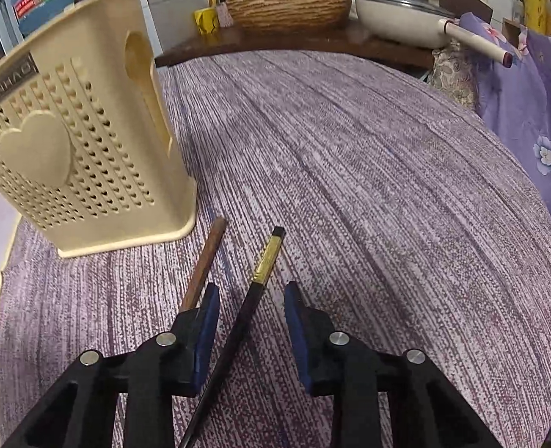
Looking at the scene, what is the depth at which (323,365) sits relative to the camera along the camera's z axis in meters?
0.070

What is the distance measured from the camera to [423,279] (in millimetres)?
138

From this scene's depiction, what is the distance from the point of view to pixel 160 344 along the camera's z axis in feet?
0.233

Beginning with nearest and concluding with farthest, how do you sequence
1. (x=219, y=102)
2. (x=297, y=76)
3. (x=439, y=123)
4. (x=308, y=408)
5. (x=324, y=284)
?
(x=308, y=408)
(x=324, y=284)
(x=439, y=123)
(x=219, y=102)
(x=297, y=76)

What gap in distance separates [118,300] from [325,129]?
229mm

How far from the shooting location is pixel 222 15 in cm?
72.8

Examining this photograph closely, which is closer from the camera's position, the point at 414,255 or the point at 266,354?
the point at 266,354

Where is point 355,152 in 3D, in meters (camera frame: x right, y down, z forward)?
(0.071, -0.062, 0.215)

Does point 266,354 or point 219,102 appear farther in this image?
point 219,102

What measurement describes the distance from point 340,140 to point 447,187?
4.14 inches

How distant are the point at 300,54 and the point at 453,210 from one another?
1.313ft

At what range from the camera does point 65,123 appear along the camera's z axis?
0.087 meters

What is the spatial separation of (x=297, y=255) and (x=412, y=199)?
10.1cm

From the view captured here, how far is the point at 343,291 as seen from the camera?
0.140 m

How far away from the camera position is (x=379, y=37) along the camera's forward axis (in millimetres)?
519

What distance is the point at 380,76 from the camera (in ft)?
1.089

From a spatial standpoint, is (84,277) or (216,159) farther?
(216,159)

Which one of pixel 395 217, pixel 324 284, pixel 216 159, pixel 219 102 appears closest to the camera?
pixel 324 284

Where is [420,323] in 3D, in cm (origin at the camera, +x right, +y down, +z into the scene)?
(8.2, 5.5, 12.2)

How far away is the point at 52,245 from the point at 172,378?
0.211 m

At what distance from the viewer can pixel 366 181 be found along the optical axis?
0.631 ft

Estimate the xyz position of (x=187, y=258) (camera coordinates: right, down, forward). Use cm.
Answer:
(-5.7, 2.3, 16.1)

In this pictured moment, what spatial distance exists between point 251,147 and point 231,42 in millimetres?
542
